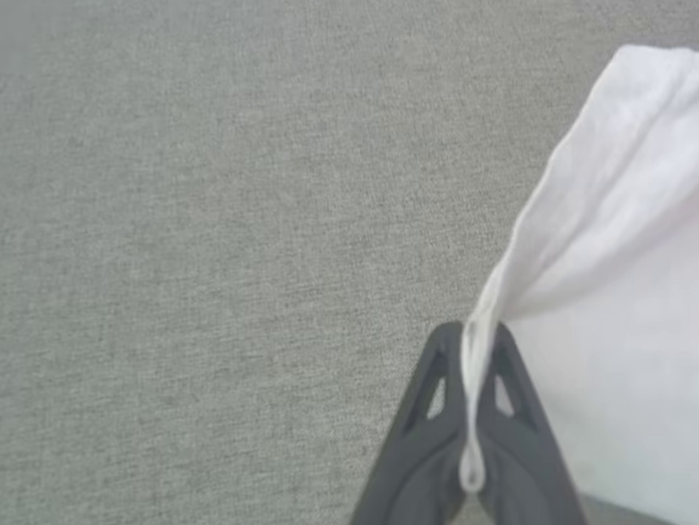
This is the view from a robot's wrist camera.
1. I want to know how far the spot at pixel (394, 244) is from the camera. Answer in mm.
235 mm from the camera.
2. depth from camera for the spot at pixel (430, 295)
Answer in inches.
Approximately 8.7 in.
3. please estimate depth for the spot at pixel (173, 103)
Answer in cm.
That's 30.5 cm.
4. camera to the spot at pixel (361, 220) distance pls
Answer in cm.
I'd estimate 24.5 cm.
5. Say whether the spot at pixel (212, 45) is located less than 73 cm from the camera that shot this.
yes
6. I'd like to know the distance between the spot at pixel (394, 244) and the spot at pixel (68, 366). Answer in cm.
Around 12.2 cm.
